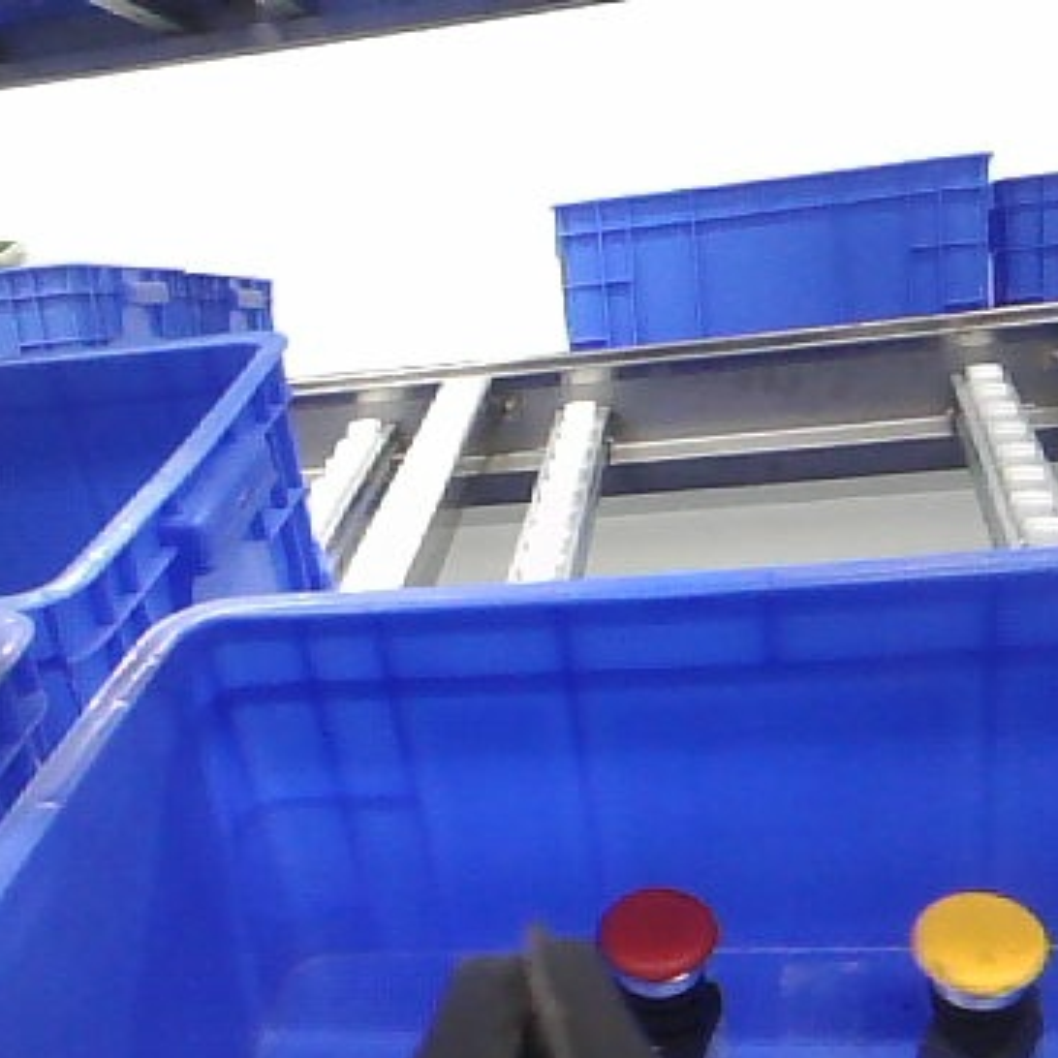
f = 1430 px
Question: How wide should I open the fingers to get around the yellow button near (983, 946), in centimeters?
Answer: About 3.8cm

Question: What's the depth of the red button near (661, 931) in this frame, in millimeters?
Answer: About 458mm

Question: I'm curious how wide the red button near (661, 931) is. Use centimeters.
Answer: About 3.8cm

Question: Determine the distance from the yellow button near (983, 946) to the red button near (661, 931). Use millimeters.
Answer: About 97mm

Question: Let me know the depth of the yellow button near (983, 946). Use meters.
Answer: About 0.431m

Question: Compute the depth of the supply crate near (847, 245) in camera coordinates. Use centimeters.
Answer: About 143.3cm

